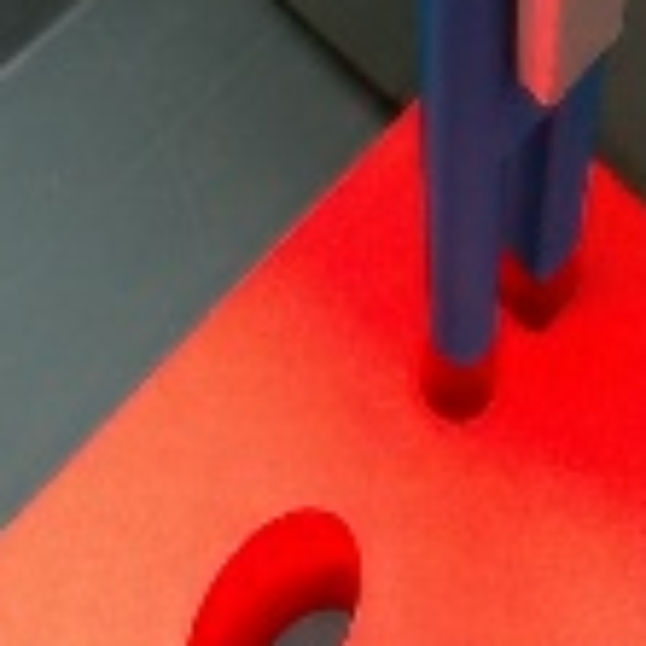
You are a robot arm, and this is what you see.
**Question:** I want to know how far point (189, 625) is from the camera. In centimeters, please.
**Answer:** 18.4

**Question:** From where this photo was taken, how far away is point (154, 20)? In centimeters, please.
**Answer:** 31.3

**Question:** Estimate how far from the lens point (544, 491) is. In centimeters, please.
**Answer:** 18.6

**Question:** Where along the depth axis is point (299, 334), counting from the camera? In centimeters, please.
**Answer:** 20.5

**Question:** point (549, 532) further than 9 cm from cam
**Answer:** yes

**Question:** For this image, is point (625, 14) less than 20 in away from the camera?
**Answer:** yes

